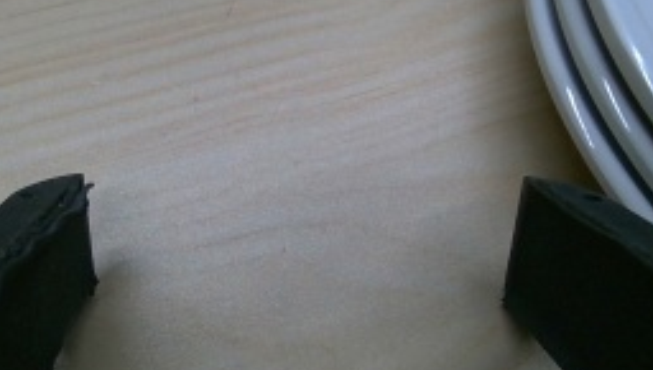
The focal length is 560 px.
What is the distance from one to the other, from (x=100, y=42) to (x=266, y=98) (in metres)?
0.043

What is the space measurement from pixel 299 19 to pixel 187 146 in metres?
0.045

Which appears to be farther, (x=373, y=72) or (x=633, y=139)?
(x=373, y=72)

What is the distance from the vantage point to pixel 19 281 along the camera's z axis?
6.3cm

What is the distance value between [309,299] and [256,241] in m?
0.015

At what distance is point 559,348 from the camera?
8.5cm

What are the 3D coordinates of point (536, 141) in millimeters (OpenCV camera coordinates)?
(45, -9, 128)

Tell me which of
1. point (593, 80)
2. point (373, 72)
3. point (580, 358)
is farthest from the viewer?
point (373, 72)

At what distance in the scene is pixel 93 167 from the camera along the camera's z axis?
11.1 centimetres

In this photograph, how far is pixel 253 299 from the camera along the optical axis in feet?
0.336

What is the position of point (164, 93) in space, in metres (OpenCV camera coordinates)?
(-0.037, -0.021, 0.122)

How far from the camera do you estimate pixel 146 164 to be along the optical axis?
0.113 m

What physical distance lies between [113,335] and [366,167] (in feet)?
0.198

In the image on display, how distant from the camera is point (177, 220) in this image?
108mm

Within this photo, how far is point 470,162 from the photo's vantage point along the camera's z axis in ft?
0.403

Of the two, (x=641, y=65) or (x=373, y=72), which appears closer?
(x=641, y=65)

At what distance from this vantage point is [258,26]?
0.135 m

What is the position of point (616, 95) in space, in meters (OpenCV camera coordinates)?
(0.049, -0.015, 0.102)

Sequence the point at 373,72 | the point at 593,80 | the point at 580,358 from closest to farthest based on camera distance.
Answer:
the point at 580,358
the point at 593,80
the point at 373,72

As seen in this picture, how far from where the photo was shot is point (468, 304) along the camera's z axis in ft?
0.352

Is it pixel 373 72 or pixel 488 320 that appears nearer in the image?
pixel 488 320

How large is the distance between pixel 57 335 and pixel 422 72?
9.7cm

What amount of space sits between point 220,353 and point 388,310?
0.105 ft
